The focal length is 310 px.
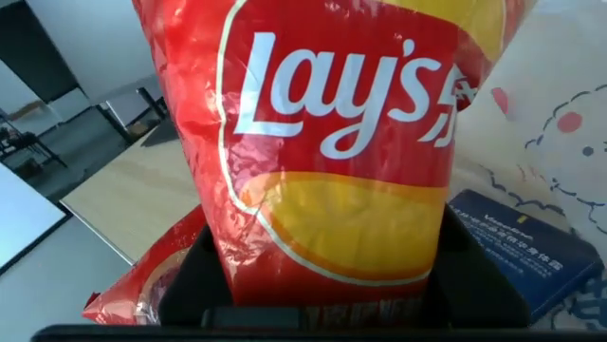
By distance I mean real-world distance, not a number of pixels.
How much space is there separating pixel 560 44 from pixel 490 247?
11.1cm

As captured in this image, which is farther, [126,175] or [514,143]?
[126,175]

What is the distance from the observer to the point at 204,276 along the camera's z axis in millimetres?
77

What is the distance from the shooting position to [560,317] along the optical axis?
151 mm

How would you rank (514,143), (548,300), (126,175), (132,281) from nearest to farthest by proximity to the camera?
1. (132,281)
2. (548,300)
3. (514,143)
4. (126,175)

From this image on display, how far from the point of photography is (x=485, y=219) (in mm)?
197

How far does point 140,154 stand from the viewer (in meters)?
0.648

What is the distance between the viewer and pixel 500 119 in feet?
0.683

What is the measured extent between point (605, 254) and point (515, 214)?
1.76 inches

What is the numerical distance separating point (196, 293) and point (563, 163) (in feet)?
0.635

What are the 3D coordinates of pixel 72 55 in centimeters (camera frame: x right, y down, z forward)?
(-49.8, -25.4, 67.0)

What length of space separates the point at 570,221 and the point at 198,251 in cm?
20.1

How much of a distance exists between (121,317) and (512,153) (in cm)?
23.2

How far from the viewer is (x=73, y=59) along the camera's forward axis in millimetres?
669

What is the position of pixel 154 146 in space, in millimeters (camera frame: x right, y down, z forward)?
(-307, -53, 645)

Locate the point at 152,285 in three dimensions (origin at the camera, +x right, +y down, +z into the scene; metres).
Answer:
(-0.046, 0.035, 0.096)

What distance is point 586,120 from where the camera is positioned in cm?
15.1

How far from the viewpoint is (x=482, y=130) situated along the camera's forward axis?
0.747ft

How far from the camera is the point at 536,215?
194 mm

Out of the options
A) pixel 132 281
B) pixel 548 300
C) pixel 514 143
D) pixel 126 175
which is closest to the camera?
pixel 132 281

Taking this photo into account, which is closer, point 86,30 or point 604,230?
point 604,230

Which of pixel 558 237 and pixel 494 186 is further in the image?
pixel 494 186

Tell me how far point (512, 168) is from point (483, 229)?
54 mm
